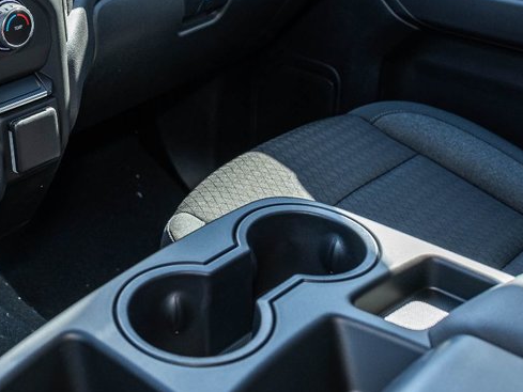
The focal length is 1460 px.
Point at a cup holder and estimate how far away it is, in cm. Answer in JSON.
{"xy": [240, 283], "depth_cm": 113.6}
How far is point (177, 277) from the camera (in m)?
1.107
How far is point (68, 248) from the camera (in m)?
1.741
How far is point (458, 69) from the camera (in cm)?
169.5
